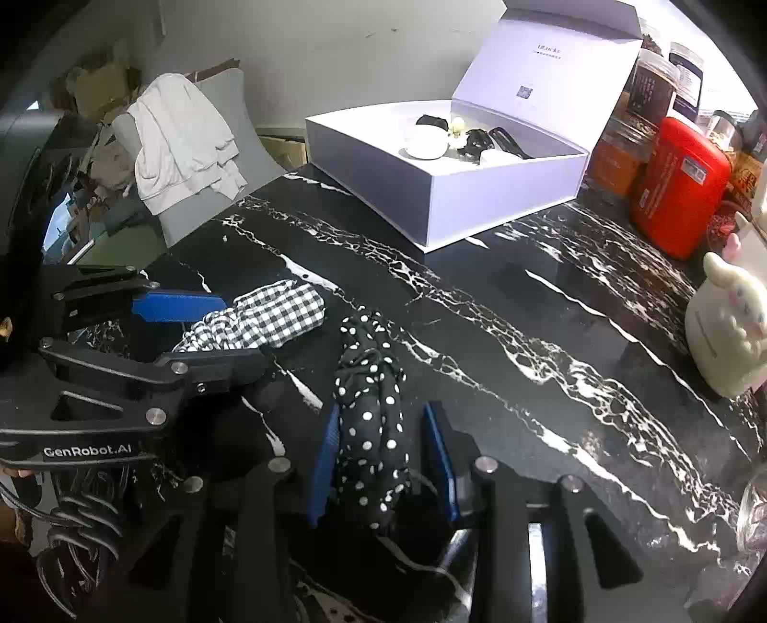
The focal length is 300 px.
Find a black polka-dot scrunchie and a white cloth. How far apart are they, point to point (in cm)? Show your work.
Black polka-dot scrunchie: pixel (371, 464), depth ≈ 9.3 cm
White cloth: pixel (187, 152), depth ≈ 57.9 cm
Offset across the image ≈ 76.7 cm
Depth offset = 57.9 - 9.3 = 48.6 cm
Distance = √(offset across the image² + depth offset²) = √(76.7² + 48.6²) = 90.8 cm
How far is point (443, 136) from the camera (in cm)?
27.0
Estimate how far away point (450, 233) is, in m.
0.197
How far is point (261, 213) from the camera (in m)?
0.244
